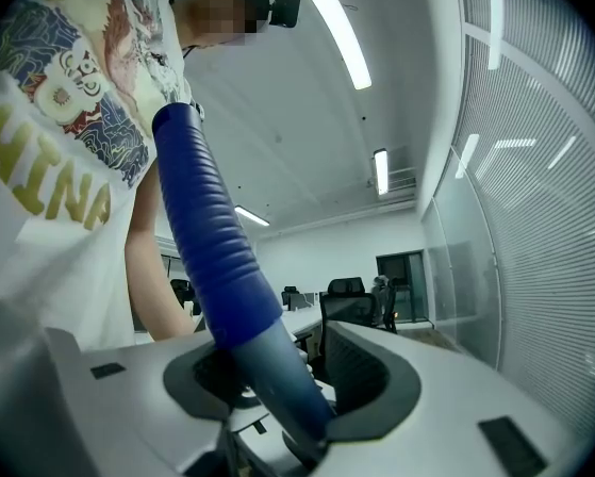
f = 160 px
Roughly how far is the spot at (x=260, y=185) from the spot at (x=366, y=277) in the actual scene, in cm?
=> 380.4 centimeters or so.
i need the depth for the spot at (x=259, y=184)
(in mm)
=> Its depth is about 4054 millimeters.
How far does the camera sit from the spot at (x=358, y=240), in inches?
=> Approximately 175.6 inches.
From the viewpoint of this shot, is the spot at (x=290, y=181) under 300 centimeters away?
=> no
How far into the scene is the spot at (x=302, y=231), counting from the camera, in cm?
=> I'd say 531.0 centimeters.
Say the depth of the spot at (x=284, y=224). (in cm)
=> 556.6 centimeters from the camera.
